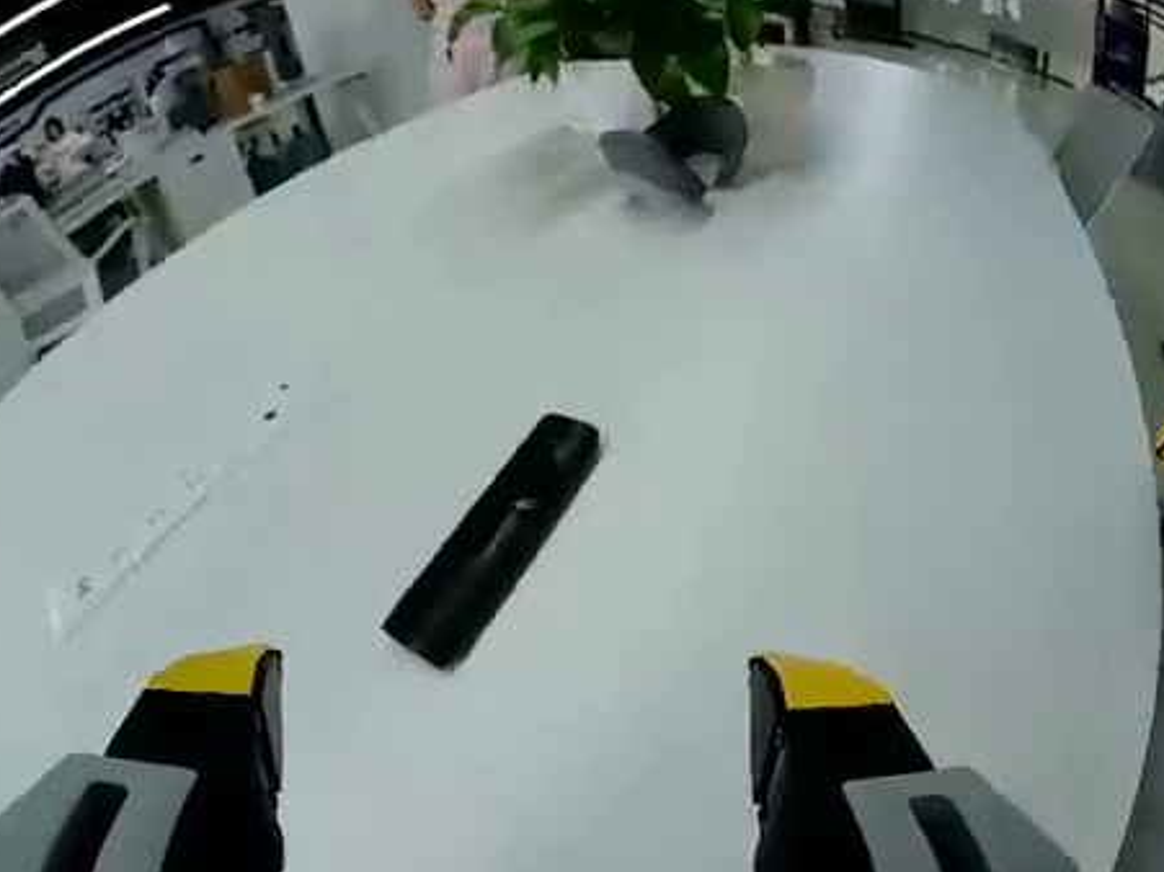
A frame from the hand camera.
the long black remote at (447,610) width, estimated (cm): 3.9
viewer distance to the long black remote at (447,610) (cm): 23.3
